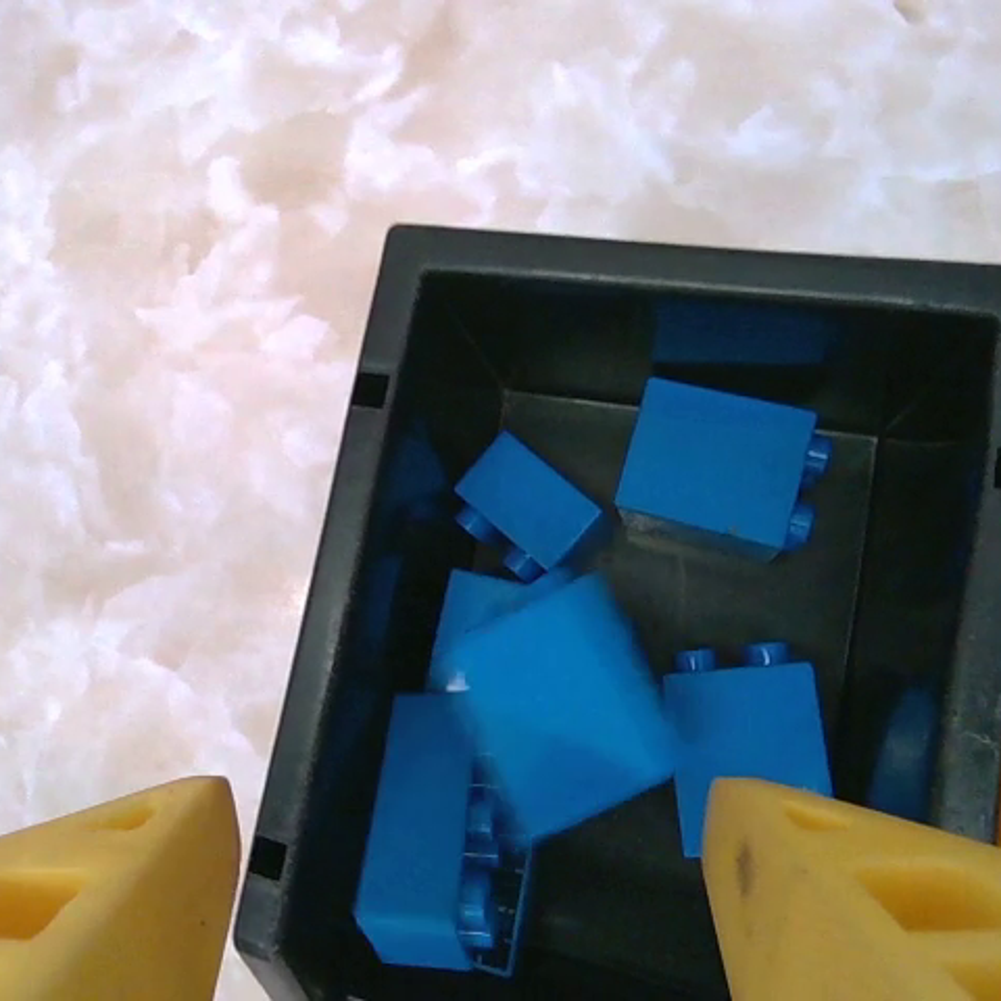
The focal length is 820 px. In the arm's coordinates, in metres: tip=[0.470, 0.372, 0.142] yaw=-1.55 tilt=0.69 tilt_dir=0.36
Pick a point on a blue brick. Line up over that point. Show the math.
Blue brick: pixel (718, 468)
Going straight down, the gripper lands at: (566, 757)
Offset right in the picture: about 0.033 m
Offset up in the picture: about 0.060 m
Picture right, in the arm's axes = (cos(yaw), sin(yaw)) = (cos(-1.55), sin(-1.55)) = (0.021, -1.000)
Picture up, in the arm's axes = (-sin(yaw), cos(yaw)) = (1.000, 0.021)
Move = offset right * picture right + offset up * picture up = 0.033 * (0.021, -1.000) + 0.060 * (1.000, 0.021) = (0.061, -0.032) m
Goal = tip + move = (0.470, 0.372) + (0.061, -0.032) = (0.531, 0.340) m
Length of the move = sqrt(0.061^2 + (-0.032)^2) = 0.069 m
Lined up before moving (within 0.02 m)? 0.069 >= 0.02, so no
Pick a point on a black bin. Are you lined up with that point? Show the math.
Black bin: pixel (926, 365)
Going straight down, the gripper lands at: (566, 757)
Offset right in the picture: about 0.073 m
Offset up in the picture: about 0.074 m
Picture right, in the arm's axes = (cos(yaw), sin(yaw)) = (cos(-1.55), sin(-1.55)) = (0.021, -1.000)
Picture up, in the arm's axes = (-sin(yaw), cos(yaw)) = (1.000, 0.021)
Move = offset right * picture right + offset up * picture up = 0.073 * (0.021, -1.000) + 0.074 * (1.000, 0.021) = (0.076, -0.071) m
Goal = tip + move = (0.470, 0.372) + (0.076, -0.071) = (0.546, 0.301) m
Length of the move = sqrt(0.076^2 + (-0.071)^2) = 0.104 m
Lined up (within 0.02 m)? 0.104 >= 0.02, so no
